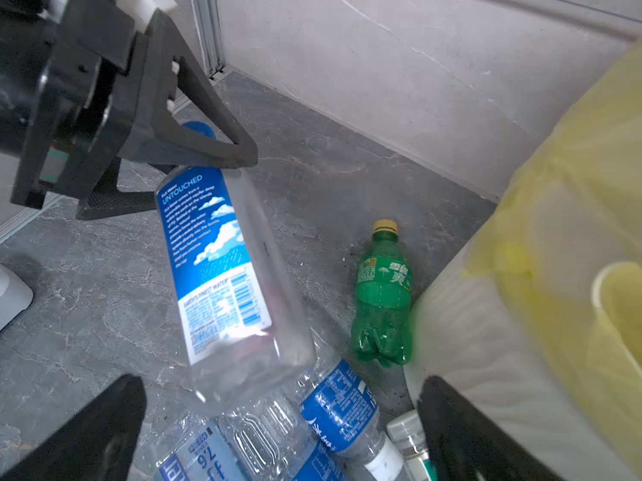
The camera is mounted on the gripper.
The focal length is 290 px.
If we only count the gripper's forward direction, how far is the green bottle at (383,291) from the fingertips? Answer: Approx. 18.2 cm
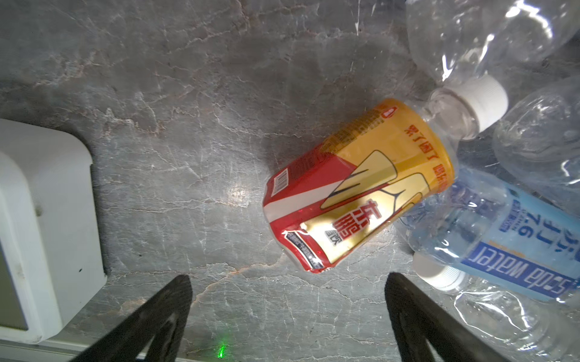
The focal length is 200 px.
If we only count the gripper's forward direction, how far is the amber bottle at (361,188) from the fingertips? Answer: Approx. 2.6 cm
